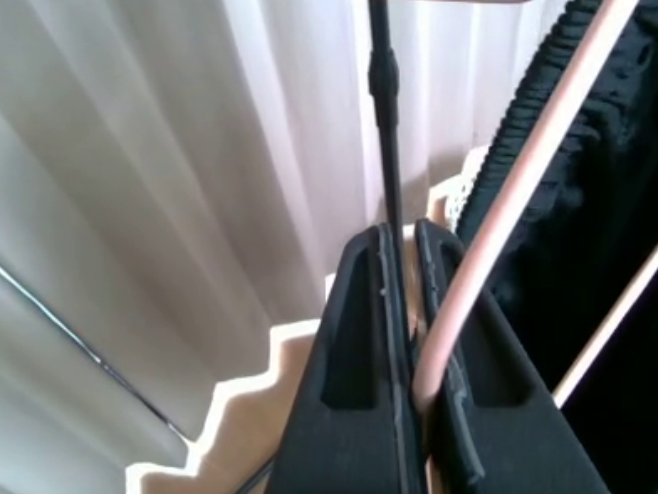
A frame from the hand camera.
Which is farther from the spot the photo was taken from, the spot at pixel 267,444 or the spot at pixel 163,71? Use a full sentence.
For the spot at pixel 267,444 versus the spot at pixel 163,71, the deeper object is the spot at pixel 267,444.
Is the distance from the camera to the spot at pixel 93,195 smaller than the distance from the camera to the spot at pixel 37,410? Reply YES or NO.
YES
Camera-wise, the spot at pixel 160,486 or the spot at pixel 234,46, which is closer? Use a full sentence.
Of the spot at pixel 160,486 and the spot at pixel 234,46, the shallower in depth is the spot at pixel 234,46.
Tell me the distance from the viewpoint to the spot at pixel 477,46. Use a full sentence.
The camera depth at the spot at pixel 477,46 is 51.1 in.
